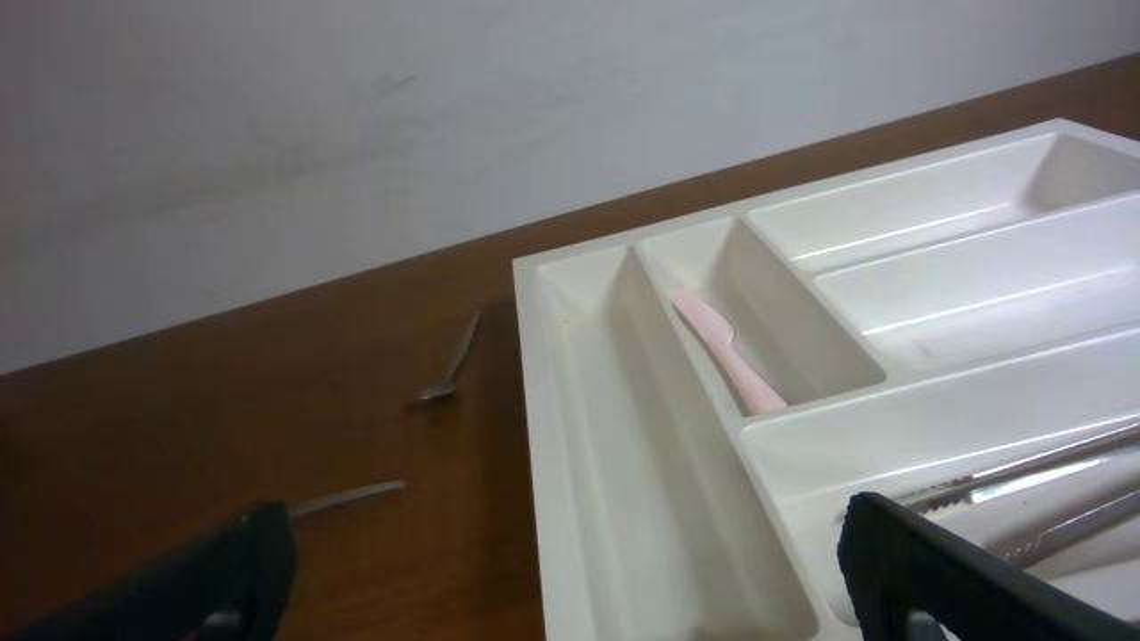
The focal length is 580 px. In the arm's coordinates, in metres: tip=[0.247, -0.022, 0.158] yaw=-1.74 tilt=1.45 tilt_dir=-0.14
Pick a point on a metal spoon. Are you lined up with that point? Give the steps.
Metal spoon: at (437, 392)
Where the gripper would land if lowered vertically: below the picture
Error right in the picture: about -0.135 m
Error up in the picture: about 0.254 m
Picture right, in the arm's axes = (cos(yaw), sin(yaw)) = (cos(-1.74), sin(-1.74)) = (-0.168, -0.986)
Picture up, in the arm's axes = (-sin(yaw), cos(yaw)) = (0.986, -0.168)
Move = error right * picture right + error up * picture up = -0.135 * (-0.168, -0.986) + 0.254 * (0.986, -0.168) = (0.273, 0.090) m
Target = tip + move = (0.247, -0.022) + (0.273, 0.090) = (0.520, 0.068) m
Distance to move = sqrt(0.273^2 + 0.090^2) = 0.287 m
Lined up (within 0.02 m)? 0.287 >= 0.02, so no
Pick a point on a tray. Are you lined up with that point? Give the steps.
Tray: at (920, 282)
Where the gripper would land if lowered vertically: below the picture
Error right in the picture: about 0.196 m
Error up in the picture: about 0.262 m
Picture right, in the arm's axes = (cos(yaw), sin(yaw)) = (cos(-1.74), sin(-1.74)) = (-0.168, -0.986)
Picture up, in the arm's axes = (-sin(yaw), cos(yaw)) = (0.986, -0.168)
Move = error right * picture right + error up * picture up = 0.196 * (-0.168, -0.986) + 0.262 * (0.986, -0.168) = (0.225, -0.237) m
Target = tip + move = (0.247, -0.022) + (0.225, -0.237) = (0.472, -0.259) m
Distance to move = sqrt(0.225^2 + (-0.237)^2) = 0.327 m
Lined up (within 0.02 m)? 0.327 >= 0.02, so no
